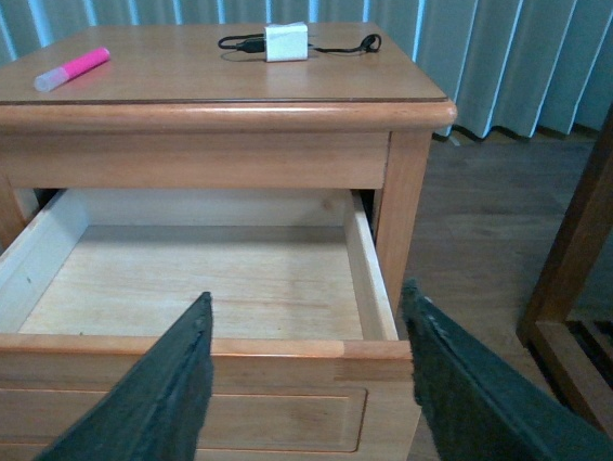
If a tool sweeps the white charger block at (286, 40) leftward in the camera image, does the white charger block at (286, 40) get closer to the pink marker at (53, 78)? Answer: Yes
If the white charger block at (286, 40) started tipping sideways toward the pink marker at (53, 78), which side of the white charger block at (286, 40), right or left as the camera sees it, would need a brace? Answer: Left
